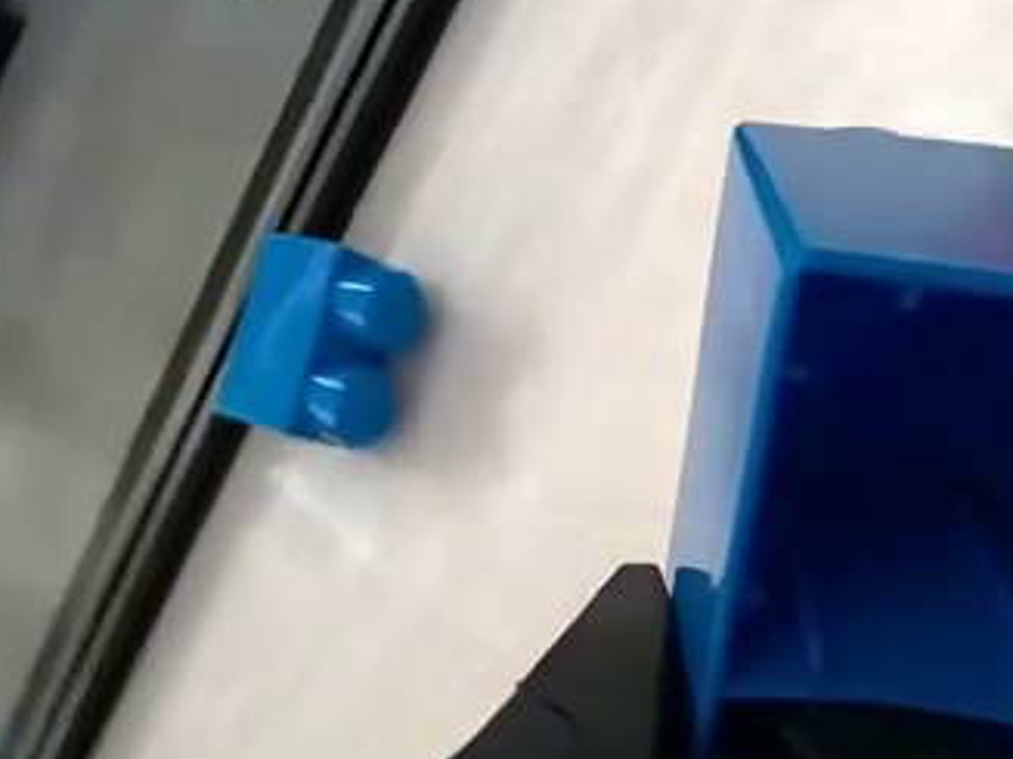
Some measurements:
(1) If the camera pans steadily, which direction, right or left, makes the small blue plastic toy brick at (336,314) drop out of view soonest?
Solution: right
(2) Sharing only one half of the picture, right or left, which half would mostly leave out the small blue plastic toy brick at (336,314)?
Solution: right
